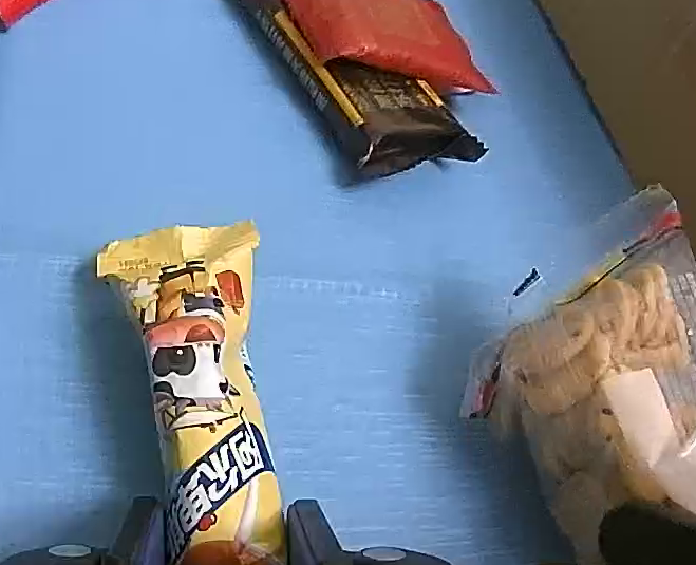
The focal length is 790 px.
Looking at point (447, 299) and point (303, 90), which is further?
point (303, 90)

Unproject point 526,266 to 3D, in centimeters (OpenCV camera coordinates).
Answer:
(6.2, -0.6, 26.9)

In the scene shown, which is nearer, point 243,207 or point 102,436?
point 102,436

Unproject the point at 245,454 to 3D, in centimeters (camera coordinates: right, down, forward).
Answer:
(-1.9, 3.3, 14.8)

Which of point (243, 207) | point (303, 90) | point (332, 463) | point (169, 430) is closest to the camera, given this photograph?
point (169, 430)

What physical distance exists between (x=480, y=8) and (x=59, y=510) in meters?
0.304

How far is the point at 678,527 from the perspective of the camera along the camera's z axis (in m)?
0.149

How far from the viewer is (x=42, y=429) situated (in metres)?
0.171

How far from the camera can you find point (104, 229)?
21.0cm

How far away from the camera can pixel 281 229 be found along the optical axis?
0.771 ft

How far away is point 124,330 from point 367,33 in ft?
0.454

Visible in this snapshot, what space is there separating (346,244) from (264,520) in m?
0.115

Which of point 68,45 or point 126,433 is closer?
point 126,433

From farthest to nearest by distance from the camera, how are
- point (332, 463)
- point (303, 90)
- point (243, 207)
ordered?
point (303, 90)
point (243, 207)
point (332, 463)

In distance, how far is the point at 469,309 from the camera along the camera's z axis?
245mm

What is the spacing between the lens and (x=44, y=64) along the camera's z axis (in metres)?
0.241

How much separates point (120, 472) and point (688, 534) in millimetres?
127

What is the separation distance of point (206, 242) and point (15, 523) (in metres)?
0.078

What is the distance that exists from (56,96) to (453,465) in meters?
0.165

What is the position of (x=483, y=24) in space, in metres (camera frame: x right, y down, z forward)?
(0.067, -0.122, 0.357)

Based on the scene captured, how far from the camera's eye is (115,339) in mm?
192

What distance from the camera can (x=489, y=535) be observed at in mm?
202

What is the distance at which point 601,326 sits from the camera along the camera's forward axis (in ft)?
0.597
